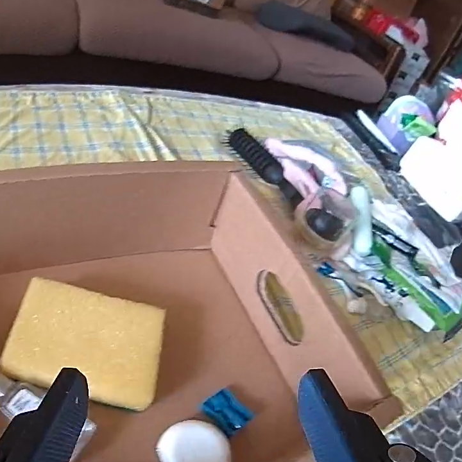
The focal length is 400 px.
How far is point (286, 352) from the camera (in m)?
0.30
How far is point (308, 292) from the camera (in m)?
0.26
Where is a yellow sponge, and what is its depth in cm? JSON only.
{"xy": [86, 344], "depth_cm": 24.7}
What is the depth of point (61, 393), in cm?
10.0
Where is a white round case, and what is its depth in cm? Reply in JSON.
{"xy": [193, 456], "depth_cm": 23.0}
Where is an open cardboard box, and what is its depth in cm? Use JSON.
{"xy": [259, 248], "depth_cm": 30.6}
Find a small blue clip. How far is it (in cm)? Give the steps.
Pixel: (227, 411)
Endpoints: (210, 396), (242, 429)
Apparent size = √((242 − 210)² + (429 − 396)²) = 46 px
Real size ≈ 3.3 cm
Distance = focal length × real size / apparent size = 400 × 3.3 / 46 = 28.7 cm
